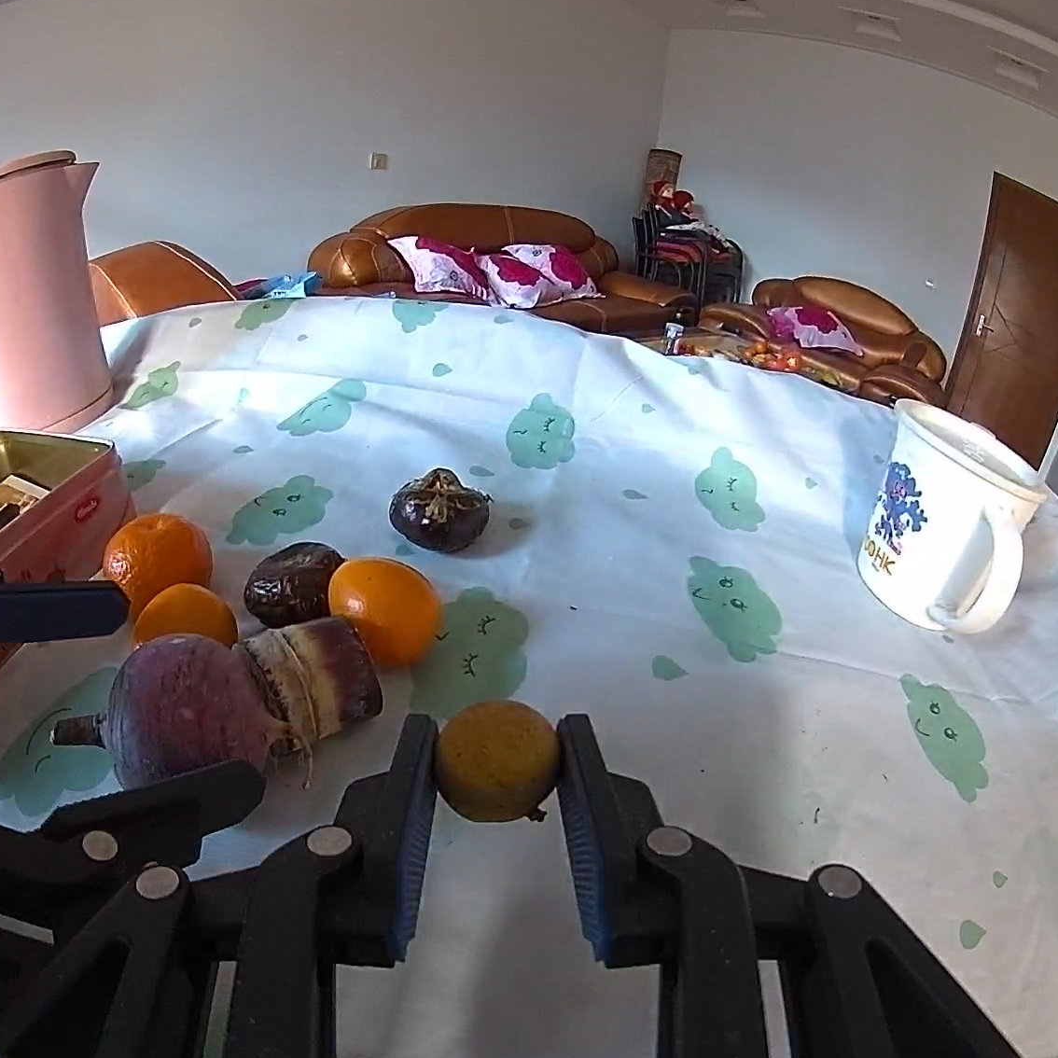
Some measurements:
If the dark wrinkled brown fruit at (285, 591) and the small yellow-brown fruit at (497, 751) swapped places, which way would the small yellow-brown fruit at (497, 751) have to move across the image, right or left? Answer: left
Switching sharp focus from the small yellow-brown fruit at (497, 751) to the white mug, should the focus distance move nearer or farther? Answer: farther
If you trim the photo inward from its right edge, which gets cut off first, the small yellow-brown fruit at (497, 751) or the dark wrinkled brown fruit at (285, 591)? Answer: the small yellow-brown fruit
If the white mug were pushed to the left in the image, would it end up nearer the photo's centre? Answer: yes
